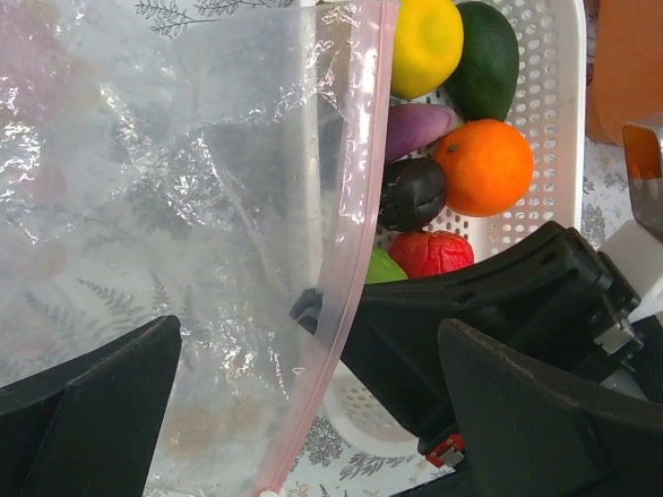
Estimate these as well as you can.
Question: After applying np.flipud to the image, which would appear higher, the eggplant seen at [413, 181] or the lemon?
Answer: the eggplant

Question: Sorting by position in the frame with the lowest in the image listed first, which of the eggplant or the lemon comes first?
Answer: the eggplant

